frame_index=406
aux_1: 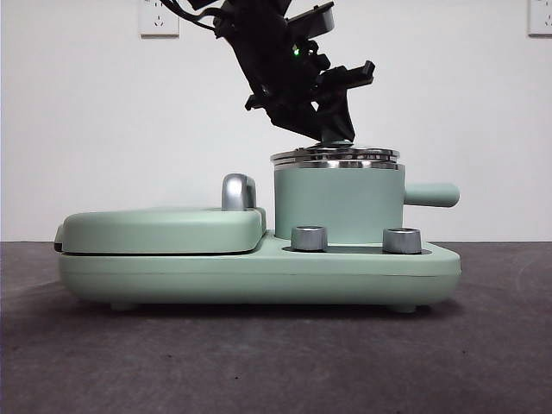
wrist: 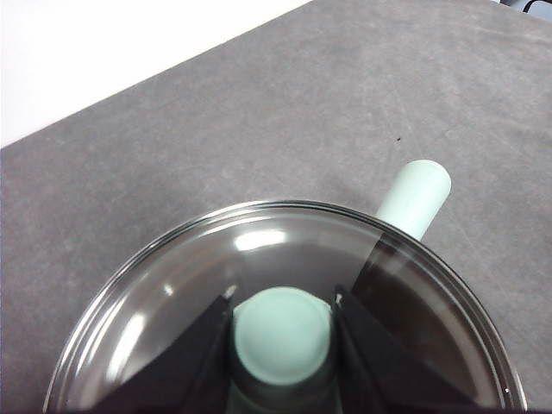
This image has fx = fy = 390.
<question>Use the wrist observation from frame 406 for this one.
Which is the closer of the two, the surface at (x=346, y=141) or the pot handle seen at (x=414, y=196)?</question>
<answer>It's the pot handle seen at (x=414, y=196).</answer>
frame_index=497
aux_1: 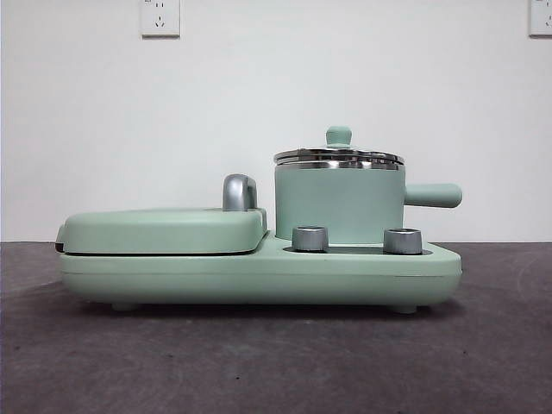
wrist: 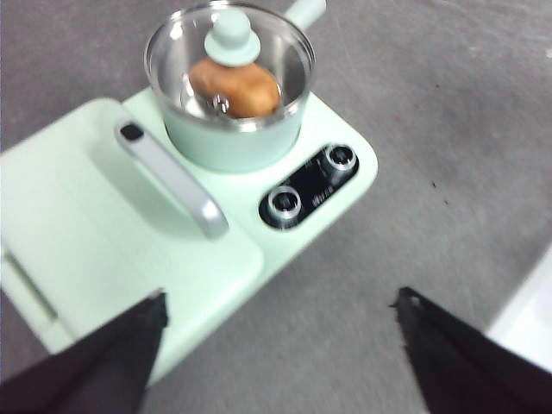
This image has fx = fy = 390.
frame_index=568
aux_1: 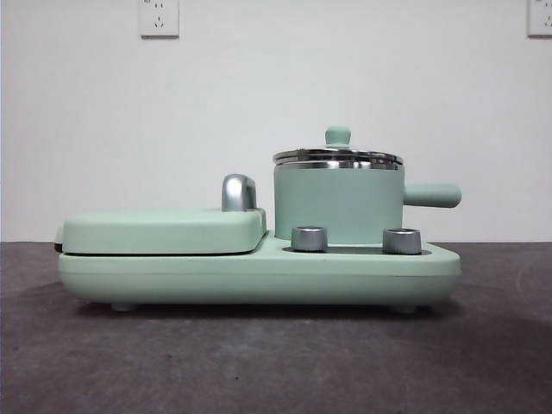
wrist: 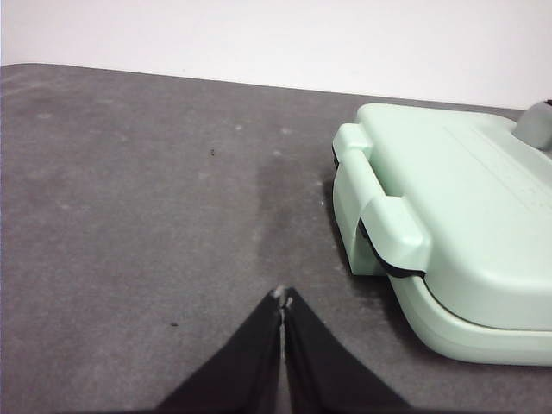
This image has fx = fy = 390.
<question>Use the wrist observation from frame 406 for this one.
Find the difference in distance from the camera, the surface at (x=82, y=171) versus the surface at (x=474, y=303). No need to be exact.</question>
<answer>About 24 centimeters further away.</answer>
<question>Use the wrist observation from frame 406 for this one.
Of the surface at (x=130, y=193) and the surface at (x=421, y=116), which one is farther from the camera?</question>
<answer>The surface at (x=421, y=116) is farther.</answer>
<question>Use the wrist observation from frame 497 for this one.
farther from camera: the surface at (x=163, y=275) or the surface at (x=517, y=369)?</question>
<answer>I'd go with the surface at (x=163, y=275).</answer>
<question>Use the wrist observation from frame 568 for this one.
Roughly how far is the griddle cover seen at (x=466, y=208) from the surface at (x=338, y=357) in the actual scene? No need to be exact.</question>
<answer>Roughly 18 centimeters.</answer>
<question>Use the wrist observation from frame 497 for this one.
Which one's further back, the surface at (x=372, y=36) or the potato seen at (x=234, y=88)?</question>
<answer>Probably the surface at (x=372, y=36).</answer>
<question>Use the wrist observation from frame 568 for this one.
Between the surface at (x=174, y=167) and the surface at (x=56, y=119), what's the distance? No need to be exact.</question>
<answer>~18 centimeters</answer>
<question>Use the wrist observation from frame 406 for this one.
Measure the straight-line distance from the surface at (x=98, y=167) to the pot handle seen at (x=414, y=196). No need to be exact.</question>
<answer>31 centimeters or so.</answer>
